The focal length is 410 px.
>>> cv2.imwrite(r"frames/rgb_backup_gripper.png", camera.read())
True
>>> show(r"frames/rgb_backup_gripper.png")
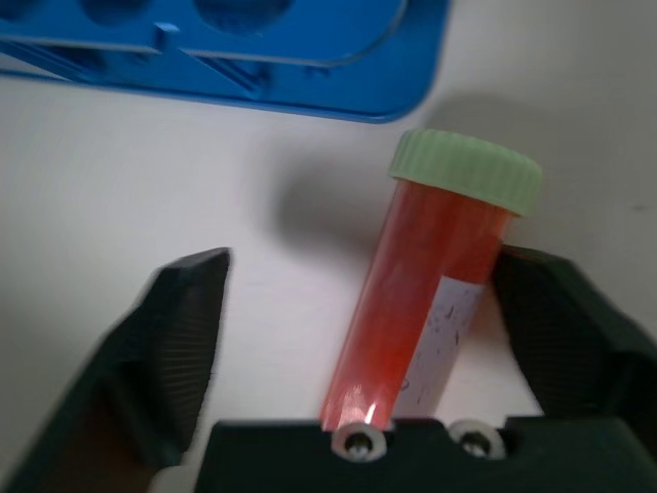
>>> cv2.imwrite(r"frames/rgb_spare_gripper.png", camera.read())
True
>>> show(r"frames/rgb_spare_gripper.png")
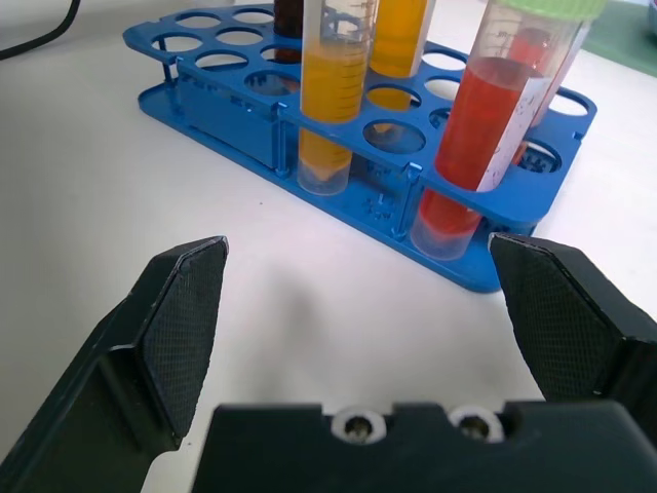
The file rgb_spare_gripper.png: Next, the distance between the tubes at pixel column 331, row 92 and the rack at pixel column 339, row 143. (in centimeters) About 2.2 cm.
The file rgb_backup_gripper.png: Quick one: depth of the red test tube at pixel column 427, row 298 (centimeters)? About 9.3 cm.
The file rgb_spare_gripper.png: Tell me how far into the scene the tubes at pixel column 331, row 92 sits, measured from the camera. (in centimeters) About 18.0 cm.
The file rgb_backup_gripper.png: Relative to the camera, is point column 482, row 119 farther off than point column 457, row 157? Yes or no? Yes.
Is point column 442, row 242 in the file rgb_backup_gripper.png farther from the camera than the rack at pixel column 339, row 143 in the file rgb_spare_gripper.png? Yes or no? No.
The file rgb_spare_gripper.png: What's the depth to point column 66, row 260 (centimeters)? About 17.6 cm.
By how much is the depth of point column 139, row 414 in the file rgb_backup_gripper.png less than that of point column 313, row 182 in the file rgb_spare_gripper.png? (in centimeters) 14.4 cm.
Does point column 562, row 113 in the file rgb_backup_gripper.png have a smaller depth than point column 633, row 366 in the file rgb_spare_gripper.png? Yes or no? No.
